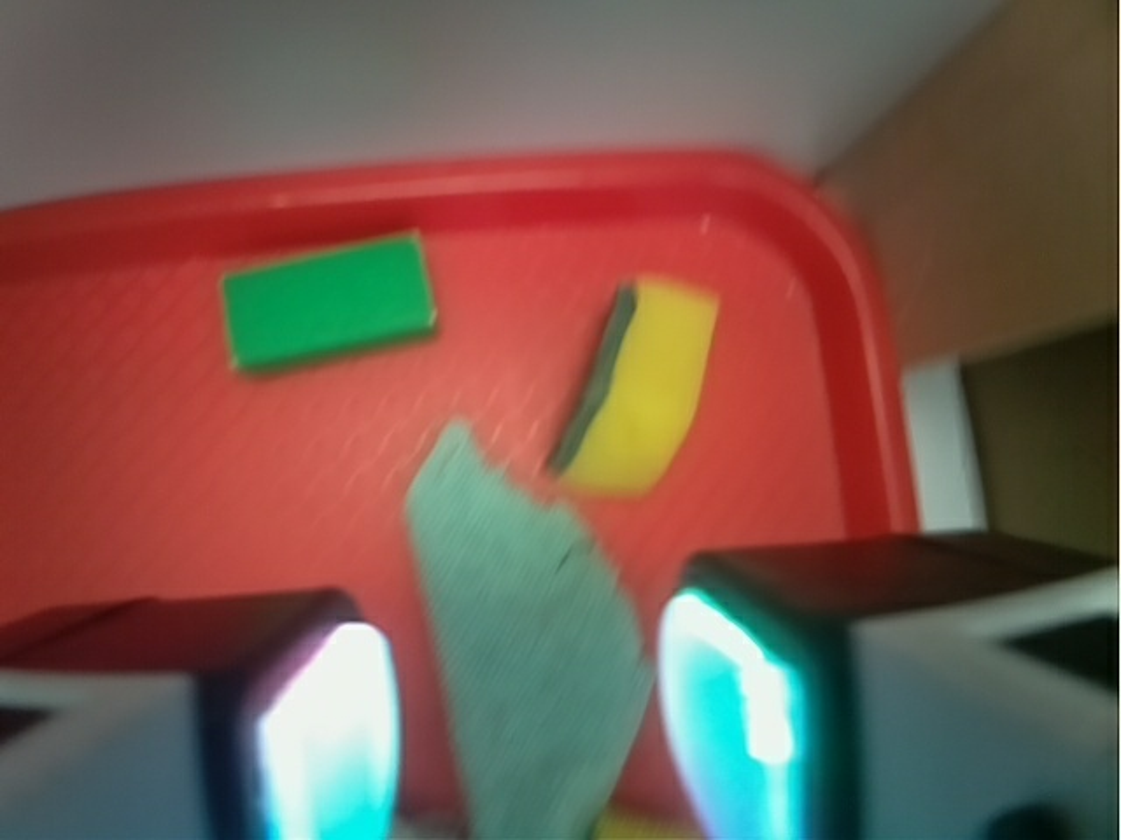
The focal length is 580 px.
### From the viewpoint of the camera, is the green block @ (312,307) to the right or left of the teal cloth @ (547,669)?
Left.

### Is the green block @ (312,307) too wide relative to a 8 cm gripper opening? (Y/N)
N.

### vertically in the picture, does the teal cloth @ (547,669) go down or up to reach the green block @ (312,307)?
Up.

